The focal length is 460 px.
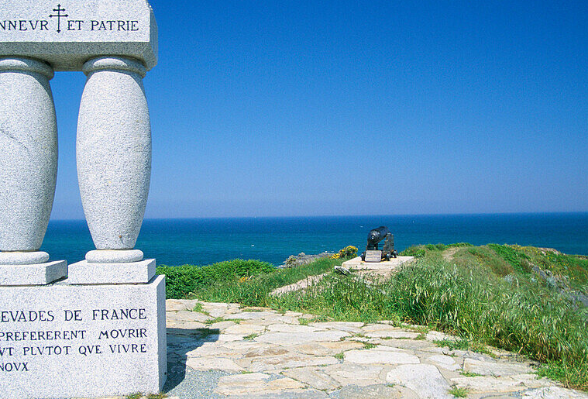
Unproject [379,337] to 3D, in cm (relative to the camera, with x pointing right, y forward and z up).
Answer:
(94, 507, -151)

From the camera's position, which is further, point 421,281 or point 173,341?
point 421,281

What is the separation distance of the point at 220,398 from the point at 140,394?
588 mm

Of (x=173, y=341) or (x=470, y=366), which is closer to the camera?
(x=470, y=366)

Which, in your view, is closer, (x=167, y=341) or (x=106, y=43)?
(x=106, y=43)

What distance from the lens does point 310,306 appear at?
7.03m

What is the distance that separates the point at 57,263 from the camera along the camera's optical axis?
359 cm

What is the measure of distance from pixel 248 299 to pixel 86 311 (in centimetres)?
460

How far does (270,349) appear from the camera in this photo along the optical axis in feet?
15.1

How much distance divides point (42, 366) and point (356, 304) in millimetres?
4379

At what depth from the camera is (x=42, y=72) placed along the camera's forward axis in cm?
353

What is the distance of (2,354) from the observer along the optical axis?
3.27m

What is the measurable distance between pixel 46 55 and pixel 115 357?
2351mm

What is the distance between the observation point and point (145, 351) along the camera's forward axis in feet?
10.9

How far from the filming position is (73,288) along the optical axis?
3.28 metres

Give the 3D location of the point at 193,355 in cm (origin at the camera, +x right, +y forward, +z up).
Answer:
(-96, 434, -148)

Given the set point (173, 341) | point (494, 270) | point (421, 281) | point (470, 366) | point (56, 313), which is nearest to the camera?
point (56, 313)

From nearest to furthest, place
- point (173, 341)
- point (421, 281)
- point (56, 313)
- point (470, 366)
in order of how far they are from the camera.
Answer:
point (56, 313), point (470, 366), point (173, 341), point (421, 281)

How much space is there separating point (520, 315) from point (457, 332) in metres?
0.70

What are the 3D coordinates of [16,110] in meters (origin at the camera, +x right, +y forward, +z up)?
(-2.05, 3.32, 0.65)

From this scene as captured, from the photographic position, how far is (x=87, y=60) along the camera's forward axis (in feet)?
11.7

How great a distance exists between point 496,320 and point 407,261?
7.52 metres

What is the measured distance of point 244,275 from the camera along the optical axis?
13959 mm
